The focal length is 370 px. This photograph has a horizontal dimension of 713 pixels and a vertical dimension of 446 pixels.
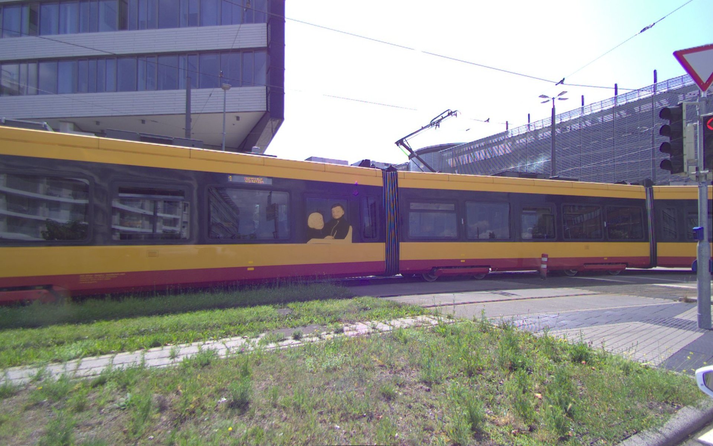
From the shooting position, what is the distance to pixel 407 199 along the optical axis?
36.8ft

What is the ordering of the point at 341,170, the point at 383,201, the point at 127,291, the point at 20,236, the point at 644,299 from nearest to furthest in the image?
the point at 20,236 < the point at 644,299 < the point at 127,291 < the point at 341,170 < the point at 383,201

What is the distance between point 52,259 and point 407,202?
850cm

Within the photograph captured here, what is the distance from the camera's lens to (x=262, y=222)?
8994 mm

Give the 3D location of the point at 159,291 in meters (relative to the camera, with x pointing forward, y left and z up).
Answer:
(8.31, 4.54, -1.44)

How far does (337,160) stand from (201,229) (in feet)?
13.5

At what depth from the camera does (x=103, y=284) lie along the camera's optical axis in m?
7.21

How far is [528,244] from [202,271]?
1011 centimetres

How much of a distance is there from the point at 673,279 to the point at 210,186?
13584 mm

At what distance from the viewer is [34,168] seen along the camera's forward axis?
682 centimetres

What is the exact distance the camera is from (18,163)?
6647 mm

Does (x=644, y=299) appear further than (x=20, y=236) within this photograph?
Yes

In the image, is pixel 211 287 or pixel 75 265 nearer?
pixel 75 265

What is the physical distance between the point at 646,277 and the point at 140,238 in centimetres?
1431

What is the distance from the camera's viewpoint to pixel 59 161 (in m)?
6.93

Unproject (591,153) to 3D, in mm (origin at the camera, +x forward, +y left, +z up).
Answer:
(61586, -39192, 11681)

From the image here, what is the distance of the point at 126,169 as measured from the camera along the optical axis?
7.47 m

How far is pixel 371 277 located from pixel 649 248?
36.1 ft

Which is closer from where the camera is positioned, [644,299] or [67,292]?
[67,292]

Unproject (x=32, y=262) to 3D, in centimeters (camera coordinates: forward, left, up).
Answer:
(667, 595, -64)

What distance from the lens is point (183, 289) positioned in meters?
8.06

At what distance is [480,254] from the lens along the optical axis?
11.8 m

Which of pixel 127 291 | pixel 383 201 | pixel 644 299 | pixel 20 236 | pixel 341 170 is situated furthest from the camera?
pixel 383 201
